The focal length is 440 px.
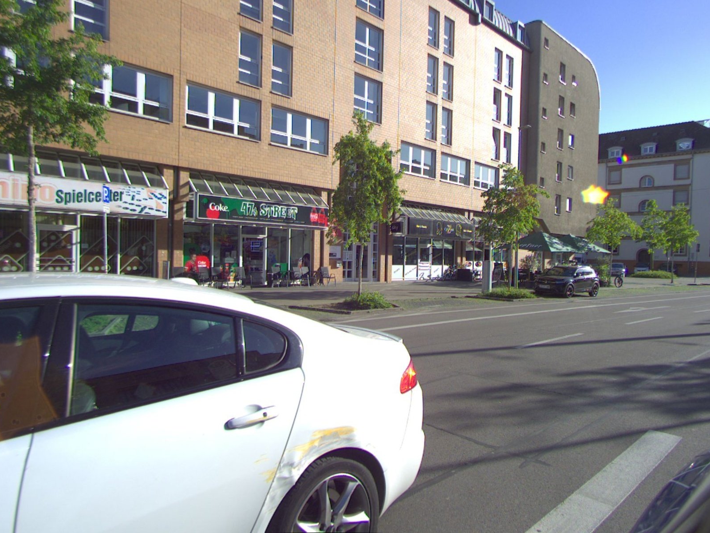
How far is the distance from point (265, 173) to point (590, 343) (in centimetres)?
1444

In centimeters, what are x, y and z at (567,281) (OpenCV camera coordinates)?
(1046, 73, 2247)

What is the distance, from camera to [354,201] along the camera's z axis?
14.3 metres

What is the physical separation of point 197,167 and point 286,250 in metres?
5.96

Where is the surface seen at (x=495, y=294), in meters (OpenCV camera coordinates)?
(6.47, 1.24, 20.80)

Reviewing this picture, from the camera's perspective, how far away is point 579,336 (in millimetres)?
9631

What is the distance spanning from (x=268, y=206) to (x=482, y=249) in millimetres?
19879

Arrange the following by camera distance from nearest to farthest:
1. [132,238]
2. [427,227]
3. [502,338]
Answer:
[502,338], [132,238], [427,227]

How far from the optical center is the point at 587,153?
42265mm

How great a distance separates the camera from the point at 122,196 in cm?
1474

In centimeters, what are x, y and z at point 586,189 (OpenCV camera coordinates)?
(2161, -690, 4249)

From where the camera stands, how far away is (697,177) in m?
57.8

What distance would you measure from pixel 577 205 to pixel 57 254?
40.6 metres

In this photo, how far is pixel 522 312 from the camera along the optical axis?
14856mm

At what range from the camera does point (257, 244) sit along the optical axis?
78.7 ft

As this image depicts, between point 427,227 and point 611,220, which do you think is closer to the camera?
point 427,227

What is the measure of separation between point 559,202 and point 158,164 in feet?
111

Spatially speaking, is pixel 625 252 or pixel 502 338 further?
pixel 625 252

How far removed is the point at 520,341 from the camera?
29.7ft

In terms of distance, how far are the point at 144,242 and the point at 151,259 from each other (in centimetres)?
68

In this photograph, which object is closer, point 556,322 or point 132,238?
point 556,322

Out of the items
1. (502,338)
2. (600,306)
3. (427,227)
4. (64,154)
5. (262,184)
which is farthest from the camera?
(427,227)

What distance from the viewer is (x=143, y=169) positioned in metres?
17.6
